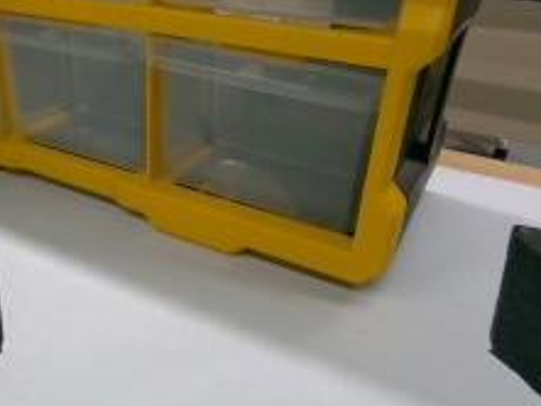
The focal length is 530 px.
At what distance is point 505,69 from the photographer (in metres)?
1.168

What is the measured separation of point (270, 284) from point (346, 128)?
0.270ft

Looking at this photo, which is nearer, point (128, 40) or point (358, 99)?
point (358, 99)

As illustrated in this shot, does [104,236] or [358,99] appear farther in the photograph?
[104,236]

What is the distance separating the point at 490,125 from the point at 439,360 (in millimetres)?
1105

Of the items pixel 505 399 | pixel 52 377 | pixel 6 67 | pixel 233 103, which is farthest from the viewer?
pixel 6 67

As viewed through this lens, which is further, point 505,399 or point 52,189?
point 52,189

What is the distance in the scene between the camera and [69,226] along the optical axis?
29.1cm

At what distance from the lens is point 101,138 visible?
12.18 inches

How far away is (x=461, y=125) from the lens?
1.257m

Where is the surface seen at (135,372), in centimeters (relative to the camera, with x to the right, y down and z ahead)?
(-5.2, 6.6, 20.1)

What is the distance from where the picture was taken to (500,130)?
1.227 m

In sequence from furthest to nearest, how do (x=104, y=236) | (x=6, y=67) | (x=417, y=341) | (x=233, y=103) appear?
(x=6, y=67) → (x=104, y=236) → (x=233, y=103) → (x=417, y=341)

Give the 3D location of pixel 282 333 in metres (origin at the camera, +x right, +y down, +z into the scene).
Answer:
(0.005, 0.057, 0.232)

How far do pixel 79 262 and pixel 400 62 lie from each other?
6.90 inches

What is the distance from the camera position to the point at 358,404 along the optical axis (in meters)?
0.202

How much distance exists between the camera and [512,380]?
0.732 feet

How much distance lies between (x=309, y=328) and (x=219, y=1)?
15.3 centimetres

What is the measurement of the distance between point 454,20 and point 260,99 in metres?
0.088

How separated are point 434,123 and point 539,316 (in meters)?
0.207

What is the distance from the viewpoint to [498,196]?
37.7 centimetres

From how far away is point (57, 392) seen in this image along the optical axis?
0.188 meters

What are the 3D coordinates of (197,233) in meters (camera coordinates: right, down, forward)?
(-0.040, 0.016, 0.282)
